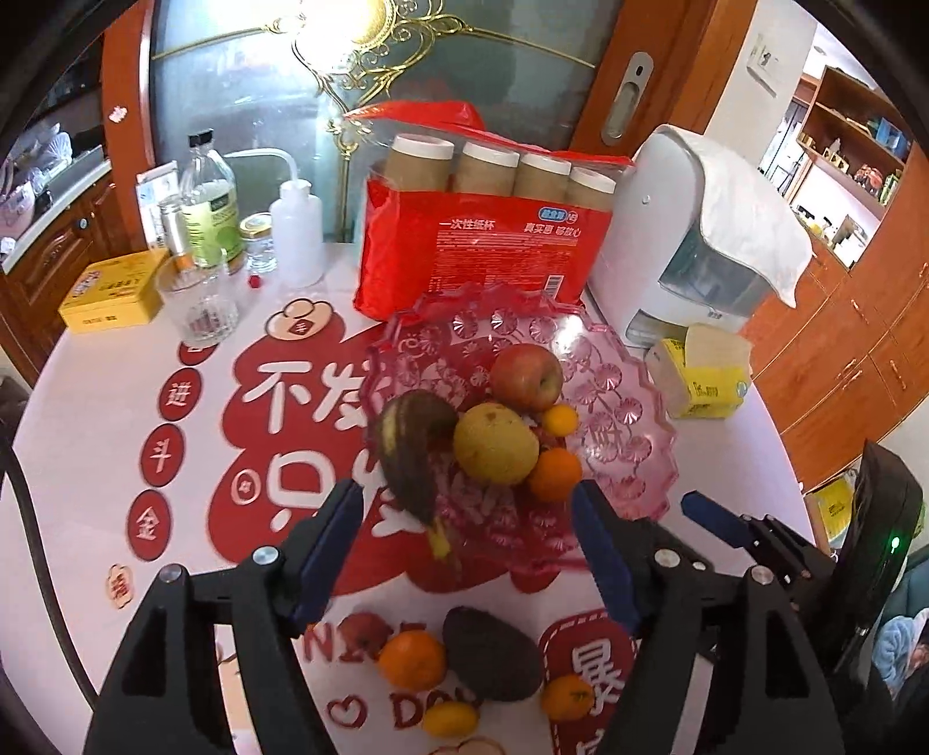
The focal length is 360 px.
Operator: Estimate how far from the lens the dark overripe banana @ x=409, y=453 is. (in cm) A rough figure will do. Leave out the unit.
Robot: 19
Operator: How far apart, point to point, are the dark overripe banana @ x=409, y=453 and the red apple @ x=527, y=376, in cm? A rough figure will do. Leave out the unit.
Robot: 15
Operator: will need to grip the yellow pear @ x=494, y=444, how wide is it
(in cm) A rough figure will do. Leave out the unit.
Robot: 6
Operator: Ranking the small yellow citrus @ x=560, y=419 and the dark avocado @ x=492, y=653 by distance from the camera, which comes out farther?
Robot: small yellow citrus
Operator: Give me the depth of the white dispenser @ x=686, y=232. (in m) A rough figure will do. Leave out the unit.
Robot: 0.29
